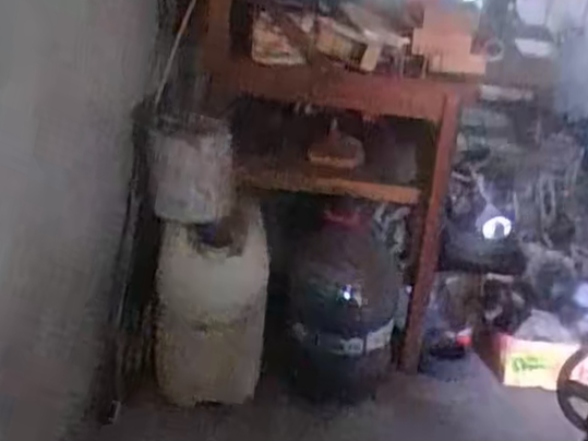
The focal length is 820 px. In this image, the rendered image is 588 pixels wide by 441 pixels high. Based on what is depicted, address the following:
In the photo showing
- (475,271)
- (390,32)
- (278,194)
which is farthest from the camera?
(475,271)

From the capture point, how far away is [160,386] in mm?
1900

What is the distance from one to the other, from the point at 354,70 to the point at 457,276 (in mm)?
724

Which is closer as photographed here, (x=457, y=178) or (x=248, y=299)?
(x=248, y=299)

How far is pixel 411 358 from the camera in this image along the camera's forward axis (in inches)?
74.18

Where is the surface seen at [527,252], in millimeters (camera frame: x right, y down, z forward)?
(620, 86, 2180)

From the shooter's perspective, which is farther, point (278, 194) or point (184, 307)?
point (278, 194)

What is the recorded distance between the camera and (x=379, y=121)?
184.9 cm

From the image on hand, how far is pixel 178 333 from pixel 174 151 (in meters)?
0.414

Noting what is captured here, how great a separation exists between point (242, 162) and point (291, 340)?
1.399ft

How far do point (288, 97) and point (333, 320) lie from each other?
580mm

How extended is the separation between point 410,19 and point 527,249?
35.74 inches

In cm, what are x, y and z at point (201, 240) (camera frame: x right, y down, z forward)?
(-19.1, 4.2, 169.5)

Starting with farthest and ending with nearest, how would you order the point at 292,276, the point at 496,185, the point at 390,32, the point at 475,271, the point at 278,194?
the point at 496,185 → the point at 475,271 → the point at 278,194 → the point at 292,276 → the point at 390,32

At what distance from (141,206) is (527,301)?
0.964m

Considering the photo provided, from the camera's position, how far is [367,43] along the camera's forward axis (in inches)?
64.62

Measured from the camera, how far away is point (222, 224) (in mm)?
1686

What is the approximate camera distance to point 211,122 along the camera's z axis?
1.655 m

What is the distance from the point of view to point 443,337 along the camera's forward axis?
2.054 metres

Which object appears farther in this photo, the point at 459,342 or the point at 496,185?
the point at 496,185

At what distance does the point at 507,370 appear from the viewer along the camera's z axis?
1960mm

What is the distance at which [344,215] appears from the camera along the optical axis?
1902mm

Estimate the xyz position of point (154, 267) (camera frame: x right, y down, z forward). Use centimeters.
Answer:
(-29.8, 10.1, 175.7)
